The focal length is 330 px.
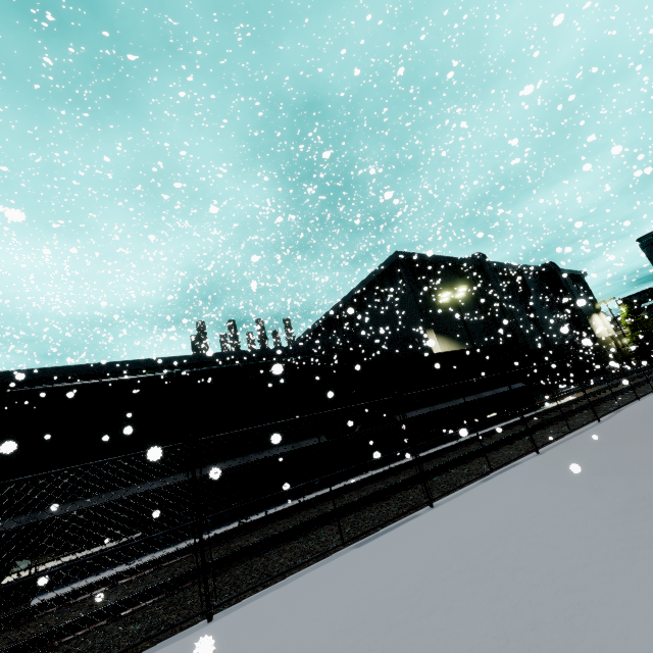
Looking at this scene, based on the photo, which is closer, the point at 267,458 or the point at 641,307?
the point at 267,458

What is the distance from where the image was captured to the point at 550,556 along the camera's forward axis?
377cm

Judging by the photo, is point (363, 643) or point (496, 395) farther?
point (496, 395)

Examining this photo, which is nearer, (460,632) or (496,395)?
(460,632)

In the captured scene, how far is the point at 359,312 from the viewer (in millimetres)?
36562

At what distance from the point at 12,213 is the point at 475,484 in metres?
8.80

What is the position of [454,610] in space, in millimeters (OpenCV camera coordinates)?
(1234, 2738, 3146)

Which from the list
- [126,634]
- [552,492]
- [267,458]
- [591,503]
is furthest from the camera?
[267,458]

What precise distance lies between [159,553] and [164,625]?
15.4ft

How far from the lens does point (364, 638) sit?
9.74 feet

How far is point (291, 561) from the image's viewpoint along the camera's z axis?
16.9 feet

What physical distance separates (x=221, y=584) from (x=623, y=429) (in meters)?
11.5

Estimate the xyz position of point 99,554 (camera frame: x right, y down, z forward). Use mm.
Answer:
(-2656, 2668, 3820)

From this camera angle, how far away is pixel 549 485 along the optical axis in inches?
229

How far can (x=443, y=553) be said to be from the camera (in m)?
4.18

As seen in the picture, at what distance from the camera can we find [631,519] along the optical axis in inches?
171

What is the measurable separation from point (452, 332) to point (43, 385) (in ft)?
105

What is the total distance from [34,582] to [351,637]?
33.3 ft

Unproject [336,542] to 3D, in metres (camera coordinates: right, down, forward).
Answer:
(0.16, 3.66, 5.53)

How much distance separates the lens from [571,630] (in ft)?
9.23

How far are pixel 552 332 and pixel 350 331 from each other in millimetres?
25628

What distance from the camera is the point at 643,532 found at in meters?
4.04

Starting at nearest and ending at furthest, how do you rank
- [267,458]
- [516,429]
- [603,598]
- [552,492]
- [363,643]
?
[363,643], [603,598], [552,492], [267,458], [516,429]
